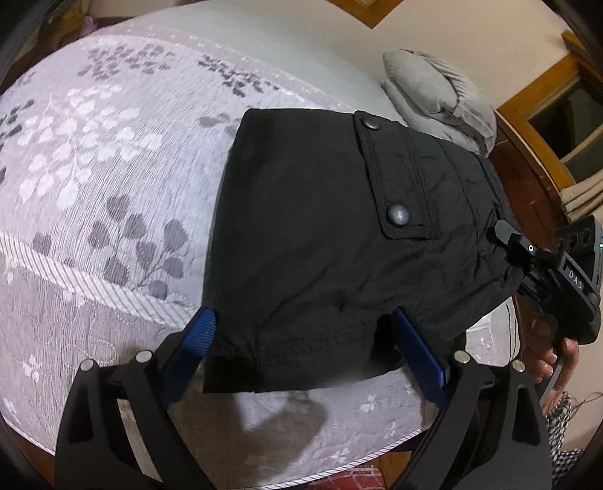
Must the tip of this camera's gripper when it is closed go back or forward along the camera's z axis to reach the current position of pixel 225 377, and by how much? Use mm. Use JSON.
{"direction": "back", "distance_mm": 21}

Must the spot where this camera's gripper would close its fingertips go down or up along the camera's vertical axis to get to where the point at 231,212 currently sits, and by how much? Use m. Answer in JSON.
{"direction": "up", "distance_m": 0.057}

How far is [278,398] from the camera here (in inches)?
6.00

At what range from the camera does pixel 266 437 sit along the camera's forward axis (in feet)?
0.43

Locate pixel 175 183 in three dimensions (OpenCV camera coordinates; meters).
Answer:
(-0.113, -0.058, 0.178)

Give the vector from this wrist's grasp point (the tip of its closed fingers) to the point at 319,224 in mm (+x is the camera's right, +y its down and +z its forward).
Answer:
(9, -49, 5)

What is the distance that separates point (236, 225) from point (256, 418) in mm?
139

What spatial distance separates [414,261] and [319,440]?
16.7cm

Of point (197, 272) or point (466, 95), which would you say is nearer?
point (197, 272)

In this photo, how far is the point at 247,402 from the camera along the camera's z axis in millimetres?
139

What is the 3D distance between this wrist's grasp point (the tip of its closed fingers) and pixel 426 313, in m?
0.08

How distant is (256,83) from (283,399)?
0.49 metres

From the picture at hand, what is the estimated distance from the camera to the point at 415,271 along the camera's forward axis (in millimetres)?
140

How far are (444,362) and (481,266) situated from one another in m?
0.14

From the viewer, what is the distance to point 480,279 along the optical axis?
0.485 ft

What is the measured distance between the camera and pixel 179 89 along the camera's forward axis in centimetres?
23.4

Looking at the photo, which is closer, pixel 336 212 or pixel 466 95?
pixel 336 212

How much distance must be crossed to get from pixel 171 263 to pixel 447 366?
17.6 centimetres

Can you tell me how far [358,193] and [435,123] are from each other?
1.07 m

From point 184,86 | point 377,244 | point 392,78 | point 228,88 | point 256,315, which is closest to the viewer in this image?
point 256,315

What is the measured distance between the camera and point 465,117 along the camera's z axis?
0.77 metres

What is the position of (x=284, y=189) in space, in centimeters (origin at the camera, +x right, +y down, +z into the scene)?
(-1.2, -3.7, 13.9)

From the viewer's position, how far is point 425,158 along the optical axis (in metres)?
0.18

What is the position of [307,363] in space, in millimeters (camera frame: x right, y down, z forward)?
(2, 58, 109)

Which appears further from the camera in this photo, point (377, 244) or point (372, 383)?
point (372, 383)

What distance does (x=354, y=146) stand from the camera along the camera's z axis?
0.536ft

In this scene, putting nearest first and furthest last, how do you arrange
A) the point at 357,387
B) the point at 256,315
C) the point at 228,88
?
the point at 256,315
the point at 357,387
the point at 228,88
